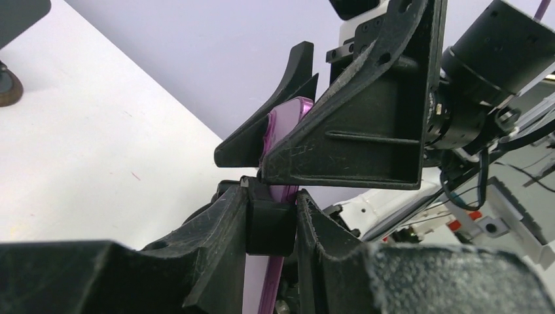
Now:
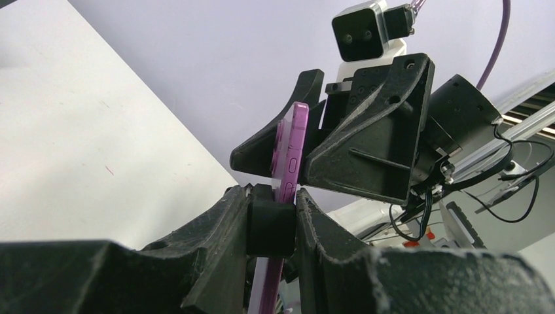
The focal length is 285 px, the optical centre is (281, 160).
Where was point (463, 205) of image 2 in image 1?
[506, 180]
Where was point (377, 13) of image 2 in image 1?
out of view
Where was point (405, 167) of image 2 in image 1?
[411, 142]
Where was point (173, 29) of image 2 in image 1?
[186, 33]
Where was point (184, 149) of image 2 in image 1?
[208, 149]
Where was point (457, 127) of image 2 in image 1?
moved
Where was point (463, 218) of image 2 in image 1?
[508, 193]
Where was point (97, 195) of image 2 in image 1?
[126, 200]
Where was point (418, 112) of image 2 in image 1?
moved
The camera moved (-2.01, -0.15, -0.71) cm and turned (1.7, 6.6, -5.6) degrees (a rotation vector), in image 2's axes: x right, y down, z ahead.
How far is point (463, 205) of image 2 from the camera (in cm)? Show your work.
In image 1: (506, 180)
Lens distortion: small
Corrected for the turn = (506, 180) rotated by (-1.7, -6.6, 5.6) degrees = (455, 205)
Disparity in x = 455 - 463 = -8 px, too small to triangulate
Depth by eye ~ 71.8 cm
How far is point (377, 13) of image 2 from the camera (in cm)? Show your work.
In image 1: out of view, so can't triangulate
Depth by eye ~ 21.9 cm
